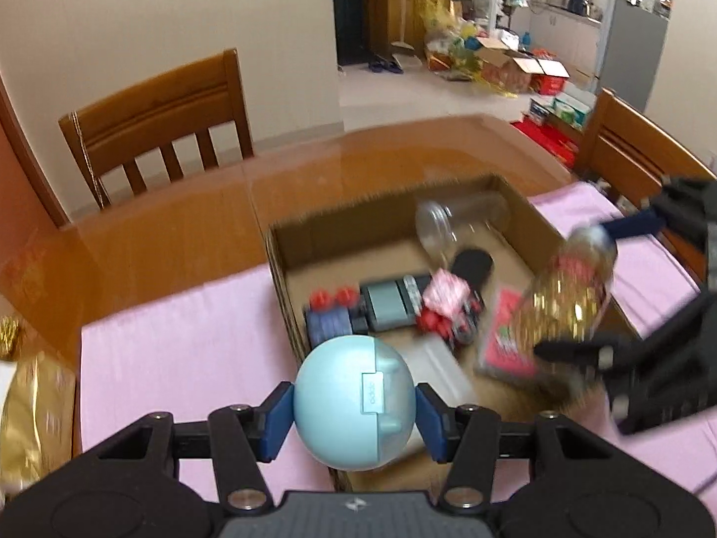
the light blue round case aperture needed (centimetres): 5
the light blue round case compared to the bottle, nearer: light blue round case
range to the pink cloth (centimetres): 33
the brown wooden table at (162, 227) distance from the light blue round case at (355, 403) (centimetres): 43
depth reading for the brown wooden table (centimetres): 44
